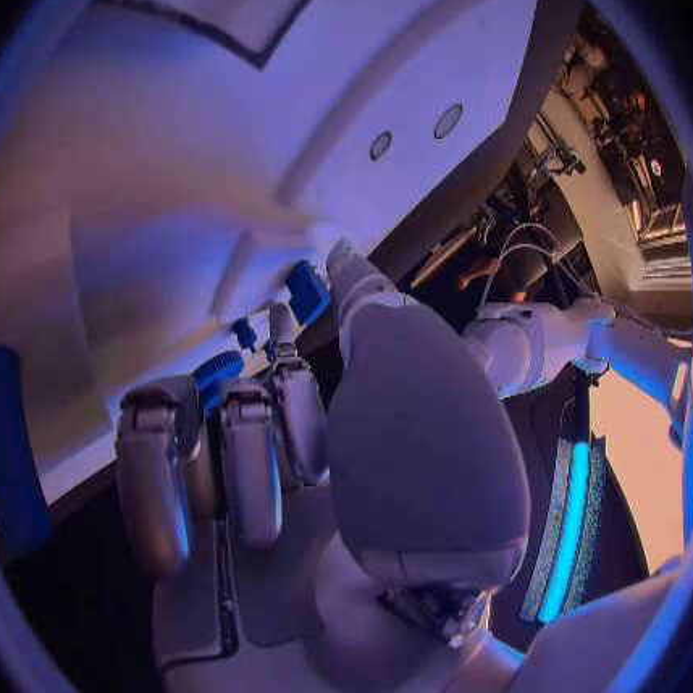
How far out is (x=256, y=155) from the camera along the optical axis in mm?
58

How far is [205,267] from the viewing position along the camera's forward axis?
0.079 meters

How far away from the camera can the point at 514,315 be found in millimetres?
249

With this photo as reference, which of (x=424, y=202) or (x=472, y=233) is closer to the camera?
(x=424, y=202)

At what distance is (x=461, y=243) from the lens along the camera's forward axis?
1.305 metres

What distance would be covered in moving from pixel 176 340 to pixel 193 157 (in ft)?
0.279

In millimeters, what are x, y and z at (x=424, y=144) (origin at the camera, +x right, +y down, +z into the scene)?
(45, -94, 101)

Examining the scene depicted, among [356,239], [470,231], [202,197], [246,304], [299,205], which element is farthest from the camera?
[470,231]

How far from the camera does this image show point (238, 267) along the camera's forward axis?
8.9cm

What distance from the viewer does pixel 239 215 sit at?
72 mm

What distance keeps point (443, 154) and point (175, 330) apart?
0.638ft

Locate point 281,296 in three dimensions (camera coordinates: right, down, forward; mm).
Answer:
(-44, -28, 143)

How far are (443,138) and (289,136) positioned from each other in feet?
0.343

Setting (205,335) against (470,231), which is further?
(470,231)

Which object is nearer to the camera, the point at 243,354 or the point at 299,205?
the point at 299,205

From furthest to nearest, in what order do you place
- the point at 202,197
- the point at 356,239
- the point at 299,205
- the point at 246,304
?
1. the point at 356,239
2. the point at 246,304
3. the point at 299,205
4. the point at 202,197

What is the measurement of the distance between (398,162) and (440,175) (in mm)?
87

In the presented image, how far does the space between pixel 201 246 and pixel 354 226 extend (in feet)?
0.328

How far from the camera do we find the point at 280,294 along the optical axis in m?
0.139

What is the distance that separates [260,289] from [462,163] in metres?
0.211

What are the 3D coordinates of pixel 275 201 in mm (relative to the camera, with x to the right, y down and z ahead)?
(-29, -48, 79)

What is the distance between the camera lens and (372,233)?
6.86 inches

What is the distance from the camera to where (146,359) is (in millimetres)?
84
